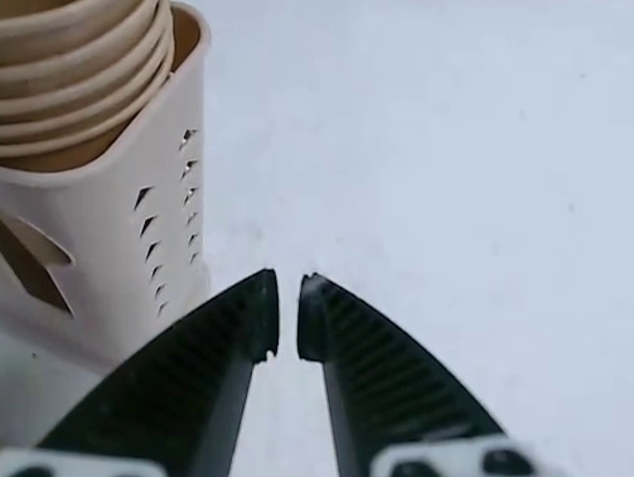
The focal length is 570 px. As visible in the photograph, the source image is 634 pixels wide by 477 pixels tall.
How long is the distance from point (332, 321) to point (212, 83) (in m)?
0.287

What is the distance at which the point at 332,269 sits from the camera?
0.309 meters

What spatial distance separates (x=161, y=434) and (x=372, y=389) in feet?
0.115

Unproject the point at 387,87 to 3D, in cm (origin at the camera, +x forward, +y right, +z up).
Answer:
(39.0, 4.9, 10.4)

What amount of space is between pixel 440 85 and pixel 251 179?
0.159 metres

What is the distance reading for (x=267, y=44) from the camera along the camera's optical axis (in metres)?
0.398

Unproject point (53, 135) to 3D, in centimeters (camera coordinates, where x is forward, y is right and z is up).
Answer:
(13.2, -6.1, 2.4)

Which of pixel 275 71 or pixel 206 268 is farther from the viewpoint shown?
pixel 275 71

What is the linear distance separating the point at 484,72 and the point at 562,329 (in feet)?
0.656

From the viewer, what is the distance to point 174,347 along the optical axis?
0.108 metres

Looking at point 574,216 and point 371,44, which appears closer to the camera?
point 574,216

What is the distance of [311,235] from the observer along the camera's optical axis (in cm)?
31.9

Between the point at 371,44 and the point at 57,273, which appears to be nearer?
the point at 57,273

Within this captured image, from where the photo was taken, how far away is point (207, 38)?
16.0 centimetres

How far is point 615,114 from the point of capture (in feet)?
1.329

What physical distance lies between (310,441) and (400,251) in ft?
0.375

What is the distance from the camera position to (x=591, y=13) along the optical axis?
0.468 metres

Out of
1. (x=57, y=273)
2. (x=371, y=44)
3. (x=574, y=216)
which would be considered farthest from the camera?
(x=371, y=44)

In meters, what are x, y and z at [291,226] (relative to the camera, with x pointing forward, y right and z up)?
(0.320, -0.014, 0.007)

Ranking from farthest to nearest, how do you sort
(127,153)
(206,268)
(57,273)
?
(206,268)
(57,273)
(127,153)

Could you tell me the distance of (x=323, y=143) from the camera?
35.6cm

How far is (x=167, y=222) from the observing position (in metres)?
0.195

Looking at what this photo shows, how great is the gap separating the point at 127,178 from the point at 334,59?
0.910 ft
